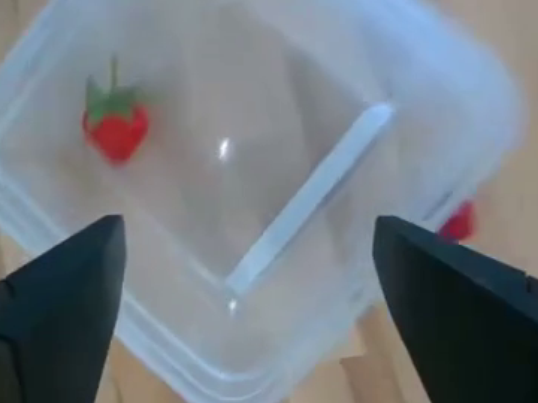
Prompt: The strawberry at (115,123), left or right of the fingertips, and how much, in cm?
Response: left 6.4cm

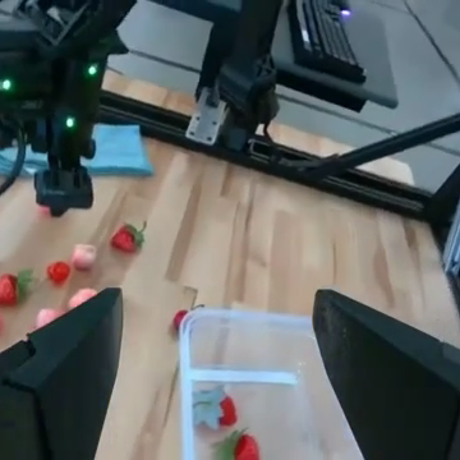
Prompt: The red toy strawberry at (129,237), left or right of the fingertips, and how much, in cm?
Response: left 7.6cm

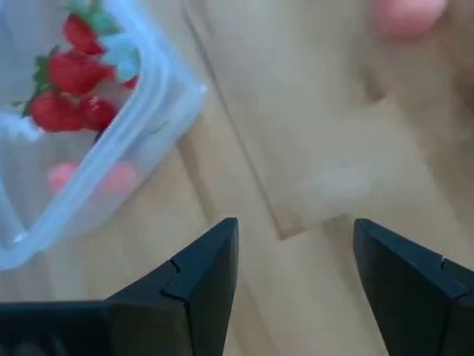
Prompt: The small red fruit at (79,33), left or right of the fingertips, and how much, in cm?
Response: left 14.2cm

